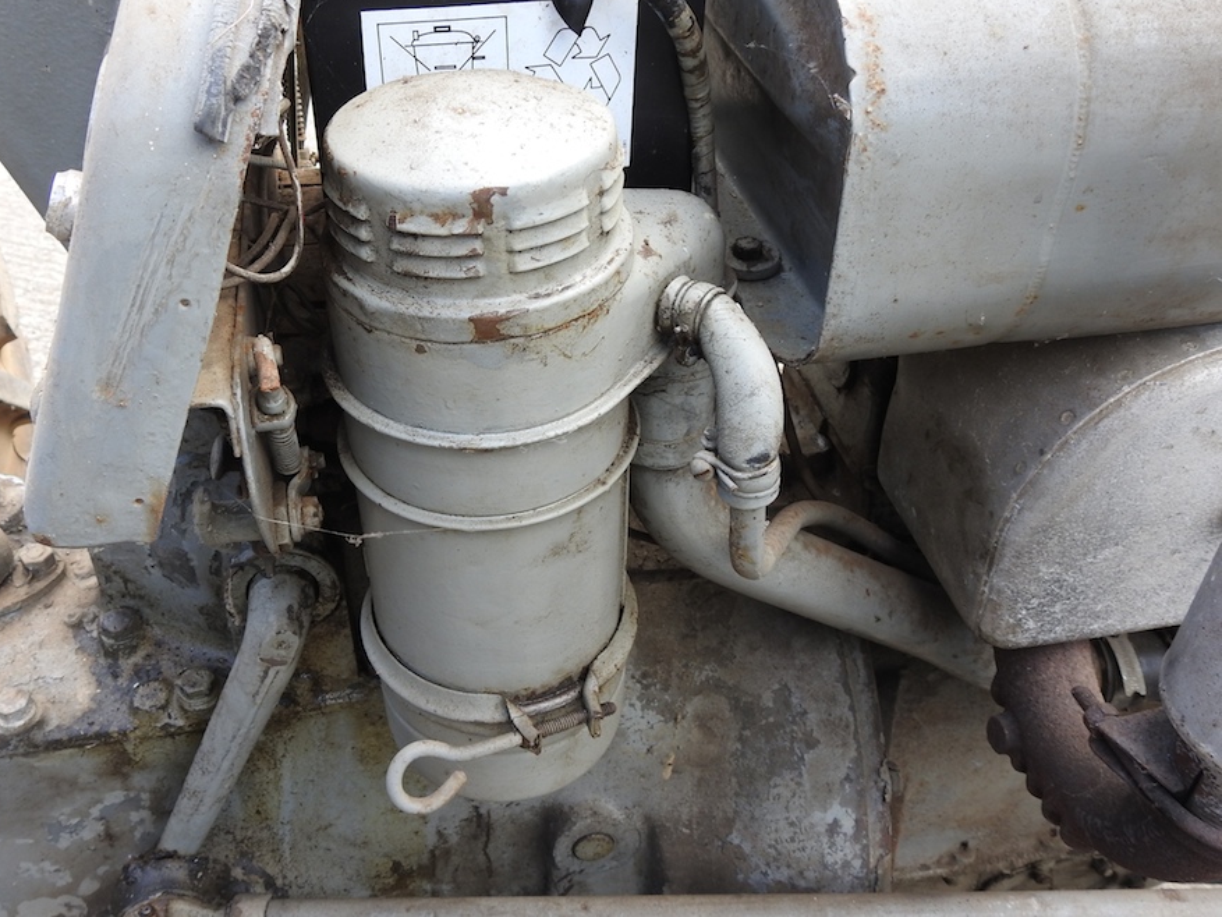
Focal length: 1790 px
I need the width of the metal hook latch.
I'd say 3.5 centimetres.
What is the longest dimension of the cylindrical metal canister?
I'd say 33.9 centimetres.
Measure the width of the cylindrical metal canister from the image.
I'd put it at 13.7 centimetres.
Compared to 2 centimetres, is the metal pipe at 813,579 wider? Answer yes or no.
Yes
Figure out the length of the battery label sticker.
Maybe 13.7 centimetres.
